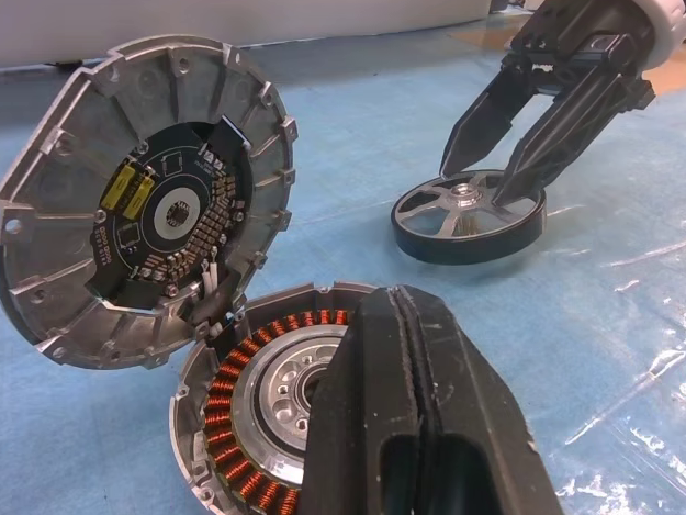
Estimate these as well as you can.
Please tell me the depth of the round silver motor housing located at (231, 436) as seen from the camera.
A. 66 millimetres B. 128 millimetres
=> B
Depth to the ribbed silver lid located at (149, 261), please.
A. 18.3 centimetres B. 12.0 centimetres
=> B
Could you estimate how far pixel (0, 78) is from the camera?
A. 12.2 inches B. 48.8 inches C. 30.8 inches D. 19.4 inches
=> D
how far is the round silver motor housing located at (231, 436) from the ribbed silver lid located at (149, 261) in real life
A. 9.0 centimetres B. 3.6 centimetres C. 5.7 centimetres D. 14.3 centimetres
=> C
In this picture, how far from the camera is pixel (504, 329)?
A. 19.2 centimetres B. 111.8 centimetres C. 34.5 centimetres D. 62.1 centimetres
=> A
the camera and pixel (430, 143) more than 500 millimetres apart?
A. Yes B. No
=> B
